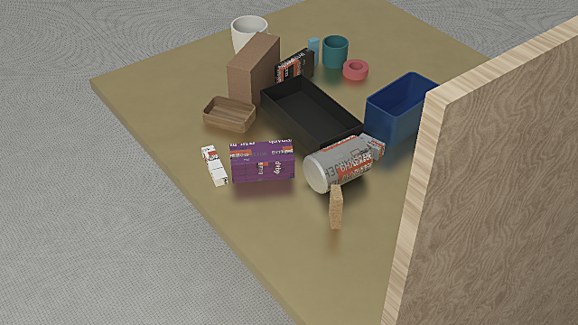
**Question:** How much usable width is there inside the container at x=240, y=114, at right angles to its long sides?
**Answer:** 62 mm

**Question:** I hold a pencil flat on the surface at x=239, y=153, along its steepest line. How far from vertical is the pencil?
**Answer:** 90 deg

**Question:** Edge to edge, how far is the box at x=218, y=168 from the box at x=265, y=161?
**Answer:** 8 mm

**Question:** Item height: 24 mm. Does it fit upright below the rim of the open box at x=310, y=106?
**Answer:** yes

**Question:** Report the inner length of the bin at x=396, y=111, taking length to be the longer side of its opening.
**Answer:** 145 mm

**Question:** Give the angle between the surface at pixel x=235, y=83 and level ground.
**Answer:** 90 deg

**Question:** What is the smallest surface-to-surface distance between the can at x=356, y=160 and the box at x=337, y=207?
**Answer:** 31 mm

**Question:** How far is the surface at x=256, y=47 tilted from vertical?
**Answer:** 90 deg

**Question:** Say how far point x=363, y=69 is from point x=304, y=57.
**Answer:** 144 mm

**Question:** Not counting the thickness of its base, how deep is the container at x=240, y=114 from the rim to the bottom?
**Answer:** 23 mm

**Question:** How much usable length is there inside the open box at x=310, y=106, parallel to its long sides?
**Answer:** 205 mm

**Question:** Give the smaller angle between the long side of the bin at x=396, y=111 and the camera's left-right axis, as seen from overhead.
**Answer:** 43 deg

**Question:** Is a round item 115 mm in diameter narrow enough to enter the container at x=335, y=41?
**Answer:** no

